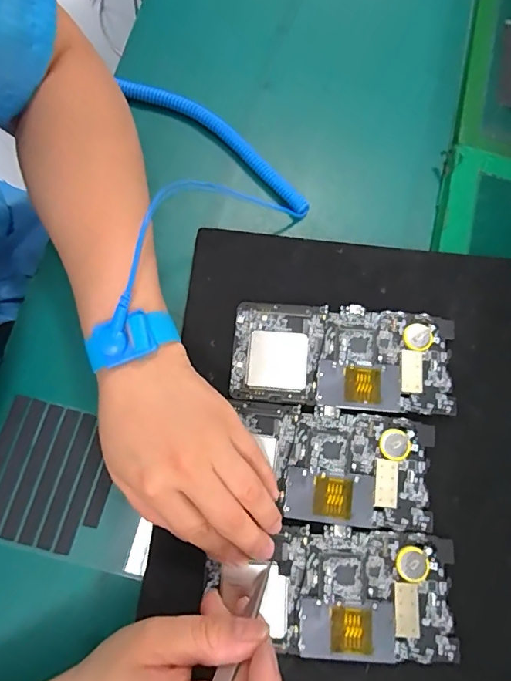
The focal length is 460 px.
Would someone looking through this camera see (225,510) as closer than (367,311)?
Yes

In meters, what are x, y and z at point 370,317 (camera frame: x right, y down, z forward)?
(0.084, -0.017, 0.335)

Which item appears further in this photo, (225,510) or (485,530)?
(485,530)

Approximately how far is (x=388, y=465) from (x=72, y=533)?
0.217 meters

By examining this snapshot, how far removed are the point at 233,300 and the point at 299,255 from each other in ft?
0.207

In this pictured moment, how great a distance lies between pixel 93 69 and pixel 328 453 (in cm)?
30.2

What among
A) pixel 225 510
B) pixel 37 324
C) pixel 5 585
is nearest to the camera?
pixel 225 510

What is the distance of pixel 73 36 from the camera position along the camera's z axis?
11.64 inches

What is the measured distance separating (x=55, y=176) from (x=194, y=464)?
20.9 centimetres

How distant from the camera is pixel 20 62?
0.264m

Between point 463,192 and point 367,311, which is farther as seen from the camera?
point 463,192

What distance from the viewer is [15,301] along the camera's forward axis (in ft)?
1.241

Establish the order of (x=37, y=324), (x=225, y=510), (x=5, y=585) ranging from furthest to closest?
1. (x=37, y=324)
2. (x=5, y=585)
3. (x=225, y=510)

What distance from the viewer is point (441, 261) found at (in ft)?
1.151

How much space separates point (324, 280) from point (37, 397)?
0.737 ft

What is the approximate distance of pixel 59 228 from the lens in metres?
0.305

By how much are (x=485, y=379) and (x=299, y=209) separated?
19.0 cm

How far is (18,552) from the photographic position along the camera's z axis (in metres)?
0.298

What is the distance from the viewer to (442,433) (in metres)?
0.318

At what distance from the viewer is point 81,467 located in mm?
319

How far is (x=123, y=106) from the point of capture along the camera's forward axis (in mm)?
321

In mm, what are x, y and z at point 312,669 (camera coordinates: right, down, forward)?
(35, 204, 284)

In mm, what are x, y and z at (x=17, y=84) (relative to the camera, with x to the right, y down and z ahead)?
(-142, -152, 272)
